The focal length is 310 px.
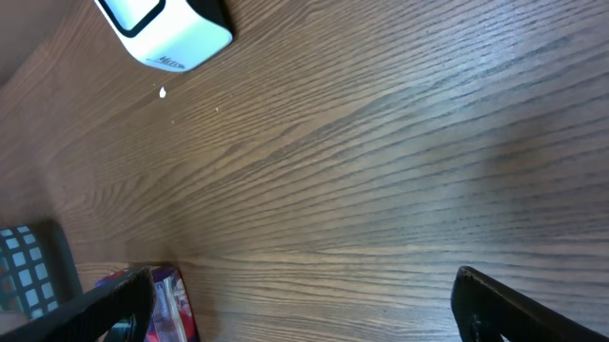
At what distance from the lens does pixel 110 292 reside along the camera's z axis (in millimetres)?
75

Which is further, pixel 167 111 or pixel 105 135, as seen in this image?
pixel 105 135

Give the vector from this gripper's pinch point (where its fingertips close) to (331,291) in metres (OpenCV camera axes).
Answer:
(0.028, 0.081, 0.198)

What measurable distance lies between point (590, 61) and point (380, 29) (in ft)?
0.411

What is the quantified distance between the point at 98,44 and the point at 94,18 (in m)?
0.033

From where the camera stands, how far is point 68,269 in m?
0.586

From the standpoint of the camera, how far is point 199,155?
0.352m

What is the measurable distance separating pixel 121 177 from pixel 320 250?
0.329 meters

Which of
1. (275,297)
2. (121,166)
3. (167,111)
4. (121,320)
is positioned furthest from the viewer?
(121,166)

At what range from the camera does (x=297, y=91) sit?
0.894 feet

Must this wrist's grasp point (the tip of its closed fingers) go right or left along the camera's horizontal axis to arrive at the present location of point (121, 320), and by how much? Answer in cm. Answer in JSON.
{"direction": "left", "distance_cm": 4.7}

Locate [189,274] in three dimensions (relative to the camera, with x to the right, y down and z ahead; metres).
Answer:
(-0.148, 0.138, 0.405)

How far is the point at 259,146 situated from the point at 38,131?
1.716 feet

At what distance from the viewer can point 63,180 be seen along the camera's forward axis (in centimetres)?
55.4

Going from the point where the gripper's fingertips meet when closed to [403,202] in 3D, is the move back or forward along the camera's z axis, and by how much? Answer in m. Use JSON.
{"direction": "forward", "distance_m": 0.147}

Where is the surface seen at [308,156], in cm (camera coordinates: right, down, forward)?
(0.6, -1.2, 27.8)

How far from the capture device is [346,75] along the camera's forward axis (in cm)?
24.7

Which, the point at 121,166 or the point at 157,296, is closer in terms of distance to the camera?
the point at 157,296

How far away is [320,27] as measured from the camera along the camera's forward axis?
0.250 metres

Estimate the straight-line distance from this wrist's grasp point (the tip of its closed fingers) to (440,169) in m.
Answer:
0.167

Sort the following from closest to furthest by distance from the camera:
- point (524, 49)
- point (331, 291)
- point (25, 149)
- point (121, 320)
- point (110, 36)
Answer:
point (121, 320) < point (524, 49) < point (331, 291) < point (110, 36) < point (25, 149)

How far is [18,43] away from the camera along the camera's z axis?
0.501m

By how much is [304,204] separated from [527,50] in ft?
0.660

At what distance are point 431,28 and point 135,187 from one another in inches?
16.25

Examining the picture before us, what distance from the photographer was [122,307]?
7.9 cm

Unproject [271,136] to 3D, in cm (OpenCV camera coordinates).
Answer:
(-2.9, -3.2, 29.6)

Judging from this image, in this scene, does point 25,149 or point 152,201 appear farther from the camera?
point 25,149
